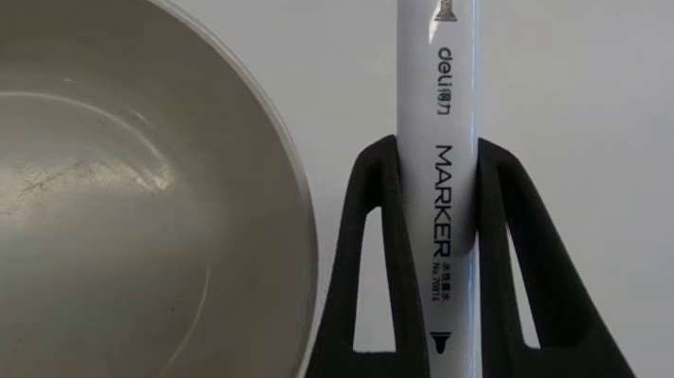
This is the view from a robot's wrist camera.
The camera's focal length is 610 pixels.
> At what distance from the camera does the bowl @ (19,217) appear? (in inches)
~6in
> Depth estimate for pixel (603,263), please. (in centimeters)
~22cm
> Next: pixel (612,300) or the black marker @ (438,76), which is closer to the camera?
The black marker @ (438,76)
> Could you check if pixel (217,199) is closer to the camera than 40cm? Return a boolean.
True
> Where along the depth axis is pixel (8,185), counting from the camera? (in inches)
~6in
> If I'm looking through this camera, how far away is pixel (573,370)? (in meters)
~0.07m
